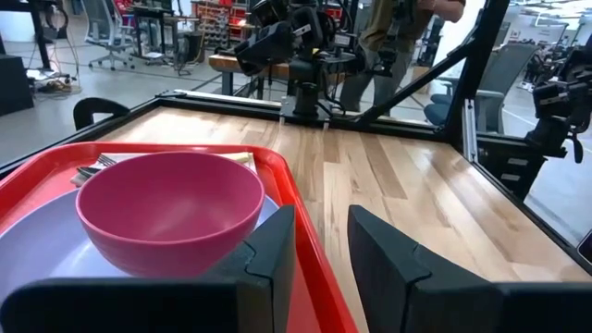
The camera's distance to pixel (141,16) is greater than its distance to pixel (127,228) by 4058 millimeters.
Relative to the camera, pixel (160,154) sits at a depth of 313 millimeters.
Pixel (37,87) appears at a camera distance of 3184 millimeters.
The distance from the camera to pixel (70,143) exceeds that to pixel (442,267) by 394 millimeters.
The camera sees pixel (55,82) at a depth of 3274 millimeters.
